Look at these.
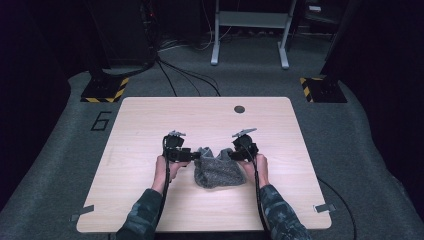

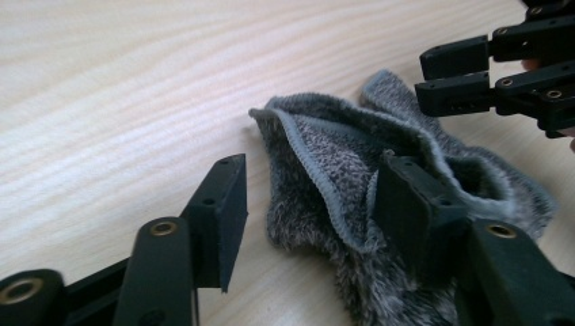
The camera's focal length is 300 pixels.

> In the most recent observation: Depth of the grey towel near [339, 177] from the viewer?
approx. 5.6 in
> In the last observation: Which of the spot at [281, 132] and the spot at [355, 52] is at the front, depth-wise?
the spot at [281, 132]
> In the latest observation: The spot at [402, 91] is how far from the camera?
approx. 8.6 in
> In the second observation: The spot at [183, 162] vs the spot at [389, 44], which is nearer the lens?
the spot at [183, 162]
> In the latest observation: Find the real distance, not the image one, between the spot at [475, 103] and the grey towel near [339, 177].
approx. 4.0 in
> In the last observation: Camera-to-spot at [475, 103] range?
approx. 6.9 in
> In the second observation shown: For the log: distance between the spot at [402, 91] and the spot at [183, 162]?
approx. 6.4 in
